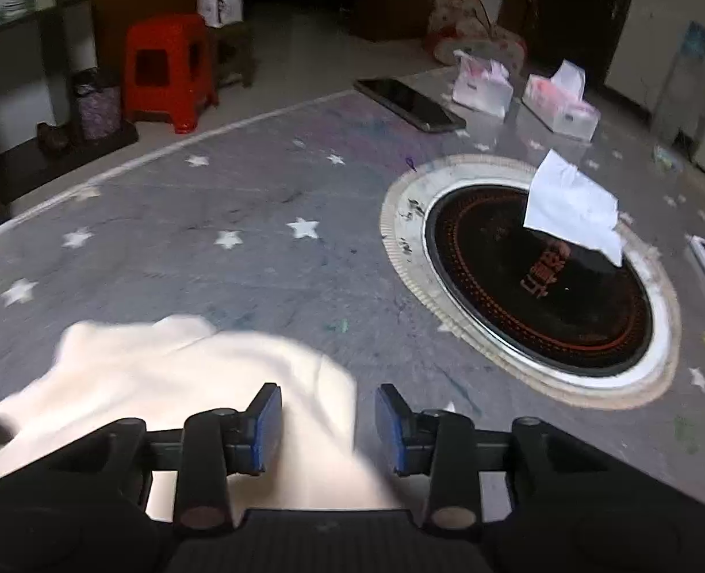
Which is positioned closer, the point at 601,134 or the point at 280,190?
the point at 280,190

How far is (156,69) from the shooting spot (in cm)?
155.3

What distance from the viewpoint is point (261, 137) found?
42.3 cm

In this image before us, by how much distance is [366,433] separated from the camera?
21.7 cm

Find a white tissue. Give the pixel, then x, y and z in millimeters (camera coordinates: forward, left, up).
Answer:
(569, 208), at (419, -238, 85)

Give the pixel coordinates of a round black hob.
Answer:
(529,283)

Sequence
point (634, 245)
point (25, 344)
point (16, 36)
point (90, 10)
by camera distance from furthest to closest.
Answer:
point (90, 10) → point (16, 36) → point (634, 245) → point (25, 344)

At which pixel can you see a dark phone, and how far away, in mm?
(408, 104), 522 mm

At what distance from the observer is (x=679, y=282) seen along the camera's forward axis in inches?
14.90

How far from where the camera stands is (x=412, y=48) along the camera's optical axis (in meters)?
3.229

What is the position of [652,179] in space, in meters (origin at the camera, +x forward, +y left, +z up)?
(0.567, -0.502, 0.176)

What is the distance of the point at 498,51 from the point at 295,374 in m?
3.336

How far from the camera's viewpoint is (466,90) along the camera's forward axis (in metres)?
0.566

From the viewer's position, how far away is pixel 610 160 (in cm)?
56.8

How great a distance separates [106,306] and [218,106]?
1992mm

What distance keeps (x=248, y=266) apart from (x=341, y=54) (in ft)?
9.951

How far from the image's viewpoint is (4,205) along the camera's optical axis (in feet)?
3.682

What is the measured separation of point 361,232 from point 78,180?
1.525 meters

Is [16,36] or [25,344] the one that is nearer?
[25,344]

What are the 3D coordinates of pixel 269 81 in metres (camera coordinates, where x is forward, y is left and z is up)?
(2.249, 0.465, 1.193)
